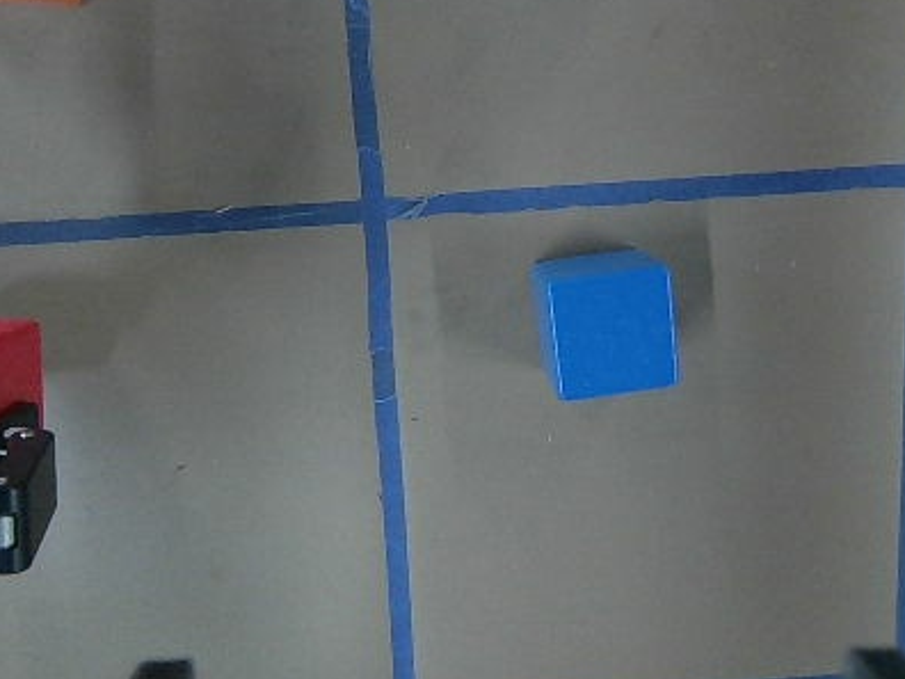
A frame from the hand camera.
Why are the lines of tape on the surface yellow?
They're blue, not yellow.
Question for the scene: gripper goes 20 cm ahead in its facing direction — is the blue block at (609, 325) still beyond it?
yes
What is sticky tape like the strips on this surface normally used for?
It is normally used for marking out areas or masking surfaces.
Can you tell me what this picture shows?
A blue block sits on a grey-brown surface marked off with strips of blue tape, with part of a red object and a black device at the left edge.
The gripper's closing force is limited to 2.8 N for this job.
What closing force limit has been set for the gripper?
The closing force limit is 2.8 N.
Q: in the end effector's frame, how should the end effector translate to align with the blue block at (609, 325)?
right: 5.5 cm; up: 1.7 cm
